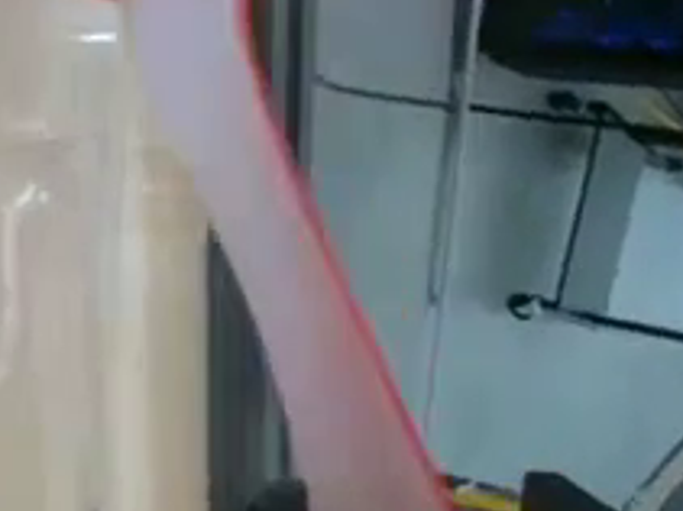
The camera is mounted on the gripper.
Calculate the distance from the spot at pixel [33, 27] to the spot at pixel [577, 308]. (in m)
roughly 2.619 metres

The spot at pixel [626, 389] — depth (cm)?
I'd estimate 347.9 centimetres.

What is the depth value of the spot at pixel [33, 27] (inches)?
About 8.7 inches from the camera.

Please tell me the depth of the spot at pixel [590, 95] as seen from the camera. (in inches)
Depth: 100.5 inches.

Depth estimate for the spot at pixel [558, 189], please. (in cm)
I'd estimate 275.3 centimetres.

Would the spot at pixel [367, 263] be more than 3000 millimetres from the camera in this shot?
nope

